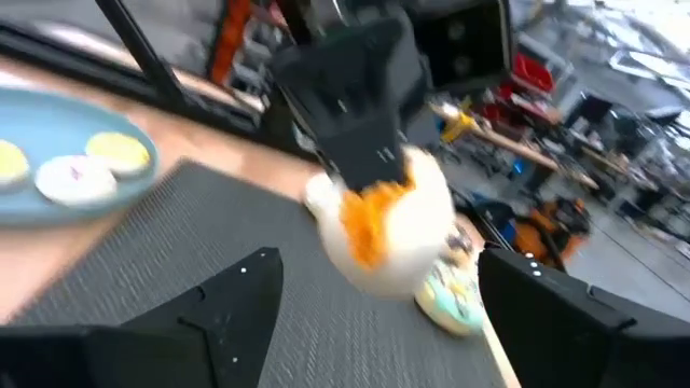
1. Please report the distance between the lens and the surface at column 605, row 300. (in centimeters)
6.8 centimeters
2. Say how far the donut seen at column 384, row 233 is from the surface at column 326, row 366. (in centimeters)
18.1 centimeters
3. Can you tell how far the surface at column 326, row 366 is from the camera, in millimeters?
246 millimeters
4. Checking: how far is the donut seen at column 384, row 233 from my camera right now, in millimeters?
104 millimeters
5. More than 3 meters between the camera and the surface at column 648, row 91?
yes
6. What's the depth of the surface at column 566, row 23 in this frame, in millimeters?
4331 millimeters
